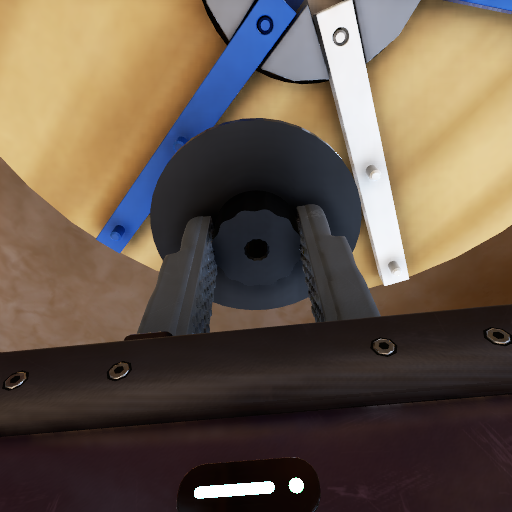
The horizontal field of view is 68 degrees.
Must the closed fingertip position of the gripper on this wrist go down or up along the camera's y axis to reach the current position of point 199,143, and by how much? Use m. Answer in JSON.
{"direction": "up", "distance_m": 0.033}

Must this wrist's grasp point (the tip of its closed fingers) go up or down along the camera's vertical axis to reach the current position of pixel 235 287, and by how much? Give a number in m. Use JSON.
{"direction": "down", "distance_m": 0.026}

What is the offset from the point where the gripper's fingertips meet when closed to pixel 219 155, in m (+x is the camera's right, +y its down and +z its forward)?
(-0.014, -0.029, -0.016)

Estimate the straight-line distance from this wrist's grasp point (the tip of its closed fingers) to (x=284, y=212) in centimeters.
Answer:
2.1

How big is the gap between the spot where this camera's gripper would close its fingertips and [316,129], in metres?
0.07

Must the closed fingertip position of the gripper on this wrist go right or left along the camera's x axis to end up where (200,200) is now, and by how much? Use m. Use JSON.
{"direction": "left", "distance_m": 0.023}

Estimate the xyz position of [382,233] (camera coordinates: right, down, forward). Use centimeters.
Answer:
(7.4, -1.3, 22.1)

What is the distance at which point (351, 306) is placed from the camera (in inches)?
3.89

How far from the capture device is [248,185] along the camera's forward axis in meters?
0.15

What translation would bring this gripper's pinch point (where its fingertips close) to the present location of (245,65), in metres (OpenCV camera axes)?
(-0.005, -0.077, 0.010)

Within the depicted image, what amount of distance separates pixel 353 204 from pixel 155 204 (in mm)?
84

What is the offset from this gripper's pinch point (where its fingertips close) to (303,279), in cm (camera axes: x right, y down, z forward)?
(2.3, 2.2, 1.6)

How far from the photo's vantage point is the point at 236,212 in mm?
143

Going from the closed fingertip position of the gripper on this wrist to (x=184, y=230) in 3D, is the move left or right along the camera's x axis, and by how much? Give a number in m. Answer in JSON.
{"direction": "left", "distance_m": 0.032}

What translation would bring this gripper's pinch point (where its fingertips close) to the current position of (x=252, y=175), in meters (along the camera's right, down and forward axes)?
(-0.002, -0.022, -0.011)

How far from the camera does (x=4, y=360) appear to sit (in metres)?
0.08

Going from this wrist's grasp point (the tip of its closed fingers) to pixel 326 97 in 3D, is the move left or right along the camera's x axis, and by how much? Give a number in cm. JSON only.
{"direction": "right", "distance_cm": 3.6}

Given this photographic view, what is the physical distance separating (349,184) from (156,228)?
3.32 inches

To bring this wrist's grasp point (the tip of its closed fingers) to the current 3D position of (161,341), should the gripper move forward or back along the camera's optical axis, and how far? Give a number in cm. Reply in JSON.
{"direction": "back", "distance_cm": 8.6}

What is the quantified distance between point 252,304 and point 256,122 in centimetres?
8.8
